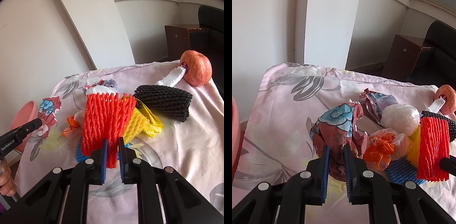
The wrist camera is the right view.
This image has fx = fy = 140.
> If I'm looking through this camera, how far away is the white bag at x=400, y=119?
Somewhere near 0.193 meters.
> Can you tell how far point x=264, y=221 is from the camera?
It's roughly 0.042 meters from the lens.
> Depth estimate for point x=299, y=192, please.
Approximately 0.062 meters.
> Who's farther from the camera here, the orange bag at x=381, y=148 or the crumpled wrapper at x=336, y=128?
The orange bag is the more distant one.
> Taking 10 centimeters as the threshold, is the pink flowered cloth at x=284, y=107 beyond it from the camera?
Yep
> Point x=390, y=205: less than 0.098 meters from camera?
Yep
